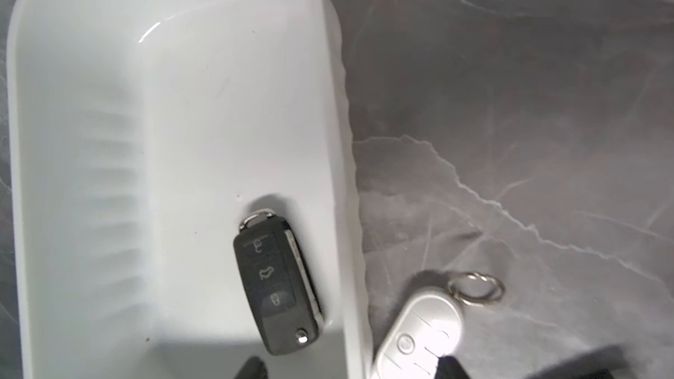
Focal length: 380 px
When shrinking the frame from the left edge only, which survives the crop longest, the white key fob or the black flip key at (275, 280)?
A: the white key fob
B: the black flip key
A: the white key fob
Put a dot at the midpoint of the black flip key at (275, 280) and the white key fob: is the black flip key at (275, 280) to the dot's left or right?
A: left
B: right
A: left
